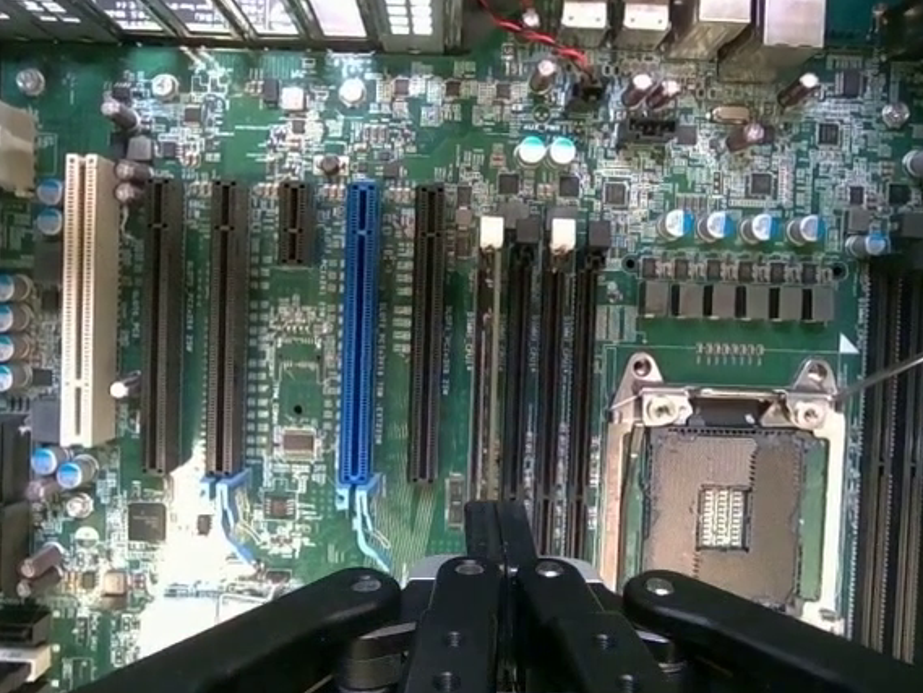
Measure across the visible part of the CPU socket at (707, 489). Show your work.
Actual span: about 7.8 cm
Opposite edges: (600, 486), (842, 495)
Span in pixels = sqrt((842 - 600)^2 + (495 - 486)^2) = 242 px
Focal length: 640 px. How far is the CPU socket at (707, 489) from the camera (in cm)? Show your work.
Depth = focal length * actual span / span in pixels = 640 * 7.8 / 242 = 20.6 cm
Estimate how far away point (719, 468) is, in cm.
20.0
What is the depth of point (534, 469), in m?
0.200
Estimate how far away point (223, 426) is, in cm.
19.4
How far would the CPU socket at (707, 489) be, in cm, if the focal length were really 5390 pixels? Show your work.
Depth = focal length * actual span / span in pixels = 5390 * 7.8 / 242 = 173.7 cm
